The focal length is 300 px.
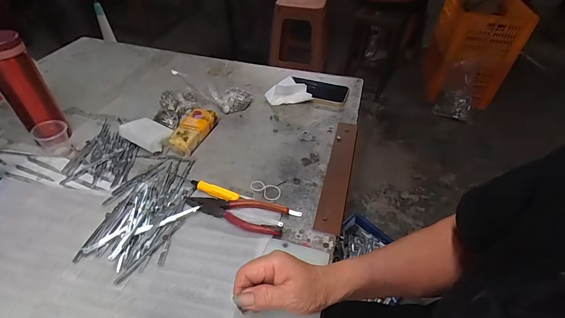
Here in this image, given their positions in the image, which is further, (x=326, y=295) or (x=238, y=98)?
(x=238, y=98)

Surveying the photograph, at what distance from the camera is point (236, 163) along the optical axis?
520mm

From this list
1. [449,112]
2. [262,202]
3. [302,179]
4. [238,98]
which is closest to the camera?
[262,202]

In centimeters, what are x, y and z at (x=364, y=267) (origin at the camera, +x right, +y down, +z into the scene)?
(9.0, 11.9, 33.3)

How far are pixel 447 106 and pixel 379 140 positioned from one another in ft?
1.307

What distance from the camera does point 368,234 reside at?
1064 mm

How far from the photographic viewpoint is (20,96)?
471 mm

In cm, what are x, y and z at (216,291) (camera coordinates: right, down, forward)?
(-7.9, 15.7, 35.9)

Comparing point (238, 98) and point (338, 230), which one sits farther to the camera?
point (238, 98)

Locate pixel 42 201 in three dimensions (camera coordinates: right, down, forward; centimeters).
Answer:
(-35.4, 6.3, 44.6)

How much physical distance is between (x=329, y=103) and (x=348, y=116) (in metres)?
0.054

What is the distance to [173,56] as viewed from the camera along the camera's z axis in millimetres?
759

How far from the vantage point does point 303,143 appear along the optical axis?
55.5 cm

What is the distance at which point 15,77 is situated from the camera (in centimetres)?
45.5

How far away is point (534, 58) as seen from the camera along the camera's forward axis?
1394 mm

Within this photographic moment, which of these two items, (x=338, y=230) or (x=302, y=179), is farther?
(x=302, y=179)

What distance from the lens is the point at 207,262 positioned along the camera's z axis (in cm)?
38.3

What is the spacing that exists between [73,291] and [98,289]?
0.093 feet

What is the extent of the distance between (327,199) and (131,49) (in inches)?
26.06

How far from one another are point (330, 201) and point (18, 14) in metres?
2.242

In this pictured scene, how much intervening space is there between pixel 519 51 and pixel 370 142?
0.755 m

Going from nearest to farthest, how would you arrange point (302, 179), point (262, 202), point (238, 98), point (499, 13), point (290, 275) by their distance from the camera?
point (290, 275) → point (262, 202) → point (302, 179) → point (238, 98) → point (499, 13)

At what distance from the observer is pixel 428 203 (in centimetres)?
120.7
